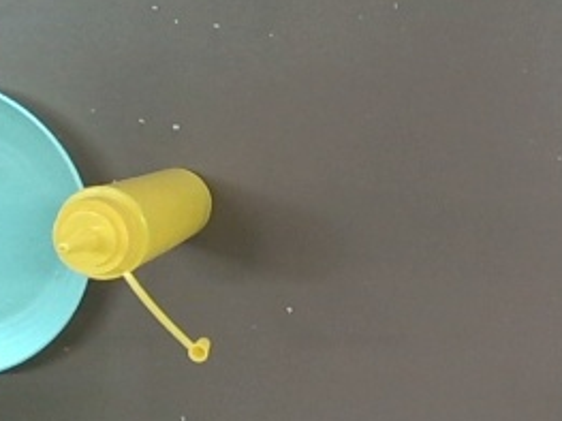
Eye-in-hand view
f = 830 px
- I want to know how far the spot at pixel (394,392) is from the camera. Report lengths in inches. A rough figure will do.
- It's roughly 22in from the lens.
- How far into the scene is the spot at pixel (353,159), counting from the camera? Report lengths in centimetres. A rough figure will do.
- I'd say 55cm.
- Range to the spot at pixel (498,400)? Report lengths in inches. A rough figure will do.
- I'd say 22in.
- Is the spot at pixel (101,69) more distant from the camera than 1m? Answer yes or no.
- no
